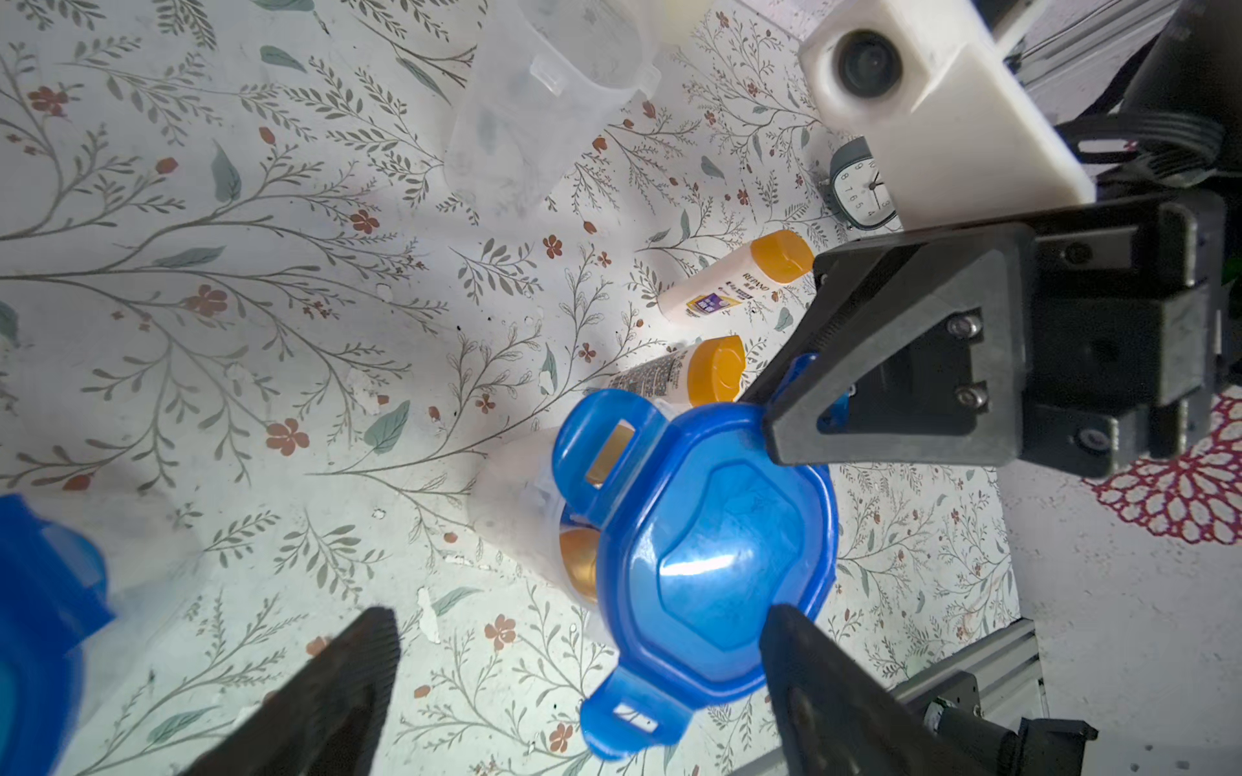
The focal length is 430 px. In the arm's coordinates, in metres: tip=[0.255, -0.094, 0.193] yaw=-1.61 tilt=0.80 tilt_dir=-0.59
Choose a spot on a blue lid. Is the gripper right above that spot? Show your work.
Blue lid: pixel (718, 524)
Spot straight below the gripper: (439, 531)
Gap right in the picture ≈ 0.045 m
Gap up in the picture ≈ 0.018 m
Picture right, in the arm's axes = (cos(yaw), sin(yaw)) = (cos(-1.61), sin(-1.61)) = (-0.039, -0.999)
Picture up, in the arm's axes = (-sin(yaw), cos(yaw)) = (0.999, -0.039)
Move = gap right × picture right + gap up × picture up = 0.045 × (-0.039, -0.999) + 0.018 × (0.999, -0.039) = (0.016, -0.046) m
New position = tip + move = (0.255, -0.094) + (0.016, -0.046) = (0.271, -0.140) m
Distance to move = √(0.016² + (-0.046)²) = 0.049 m
Lined up (within 0.02 m)? 0.049 ≥ 0.02, so no
